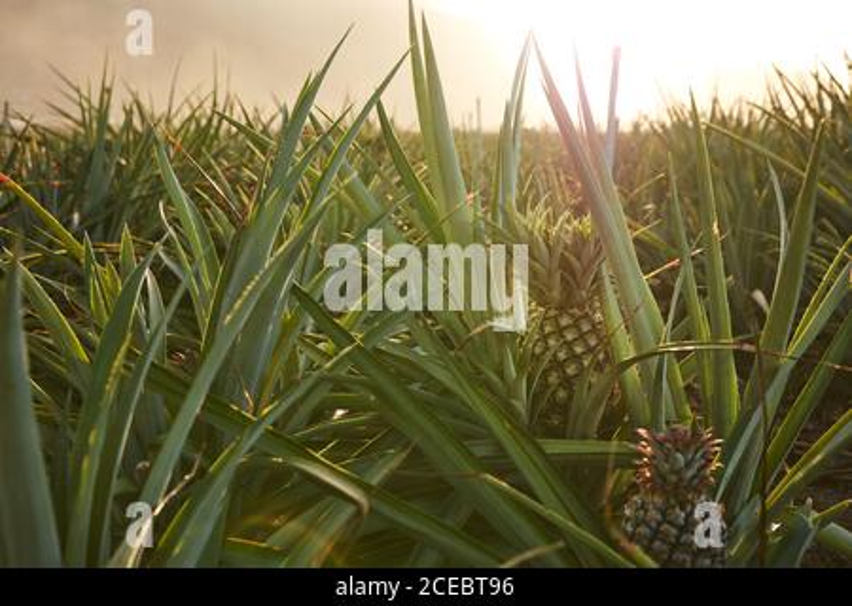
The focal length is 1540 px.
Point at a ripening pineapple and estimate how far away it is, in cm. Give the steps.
Position in the image: (563, 309)
Edges: (557, 432), (563, 214)
Size in the image = √((563 - 557)² + (432 - 214)²) = 218 px
Actual size ≈ 29.0 cm
Distance = focal length × actual size / size in the image = 1540 × 29.0 / 218 = 204.9 cm
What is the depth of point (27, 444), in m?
1.400
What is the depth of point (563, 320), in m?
2.043
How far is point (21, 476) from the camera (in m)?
1.406
